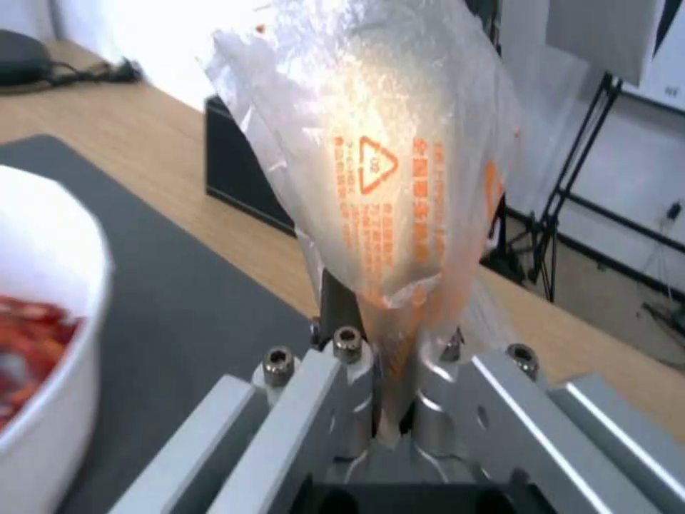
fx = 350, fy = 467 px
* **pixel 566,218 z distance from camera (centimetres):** 242
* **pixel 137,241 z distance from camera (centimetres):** 36
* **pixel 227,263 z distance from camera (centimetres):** 37
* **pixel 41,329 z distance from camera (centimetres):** 25
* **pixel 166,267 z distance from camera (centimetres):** 35
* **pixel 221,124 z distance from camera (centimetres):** 39
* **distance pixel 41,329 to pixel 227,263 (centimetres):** 15
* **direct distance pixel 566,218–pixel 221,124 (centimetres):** 265
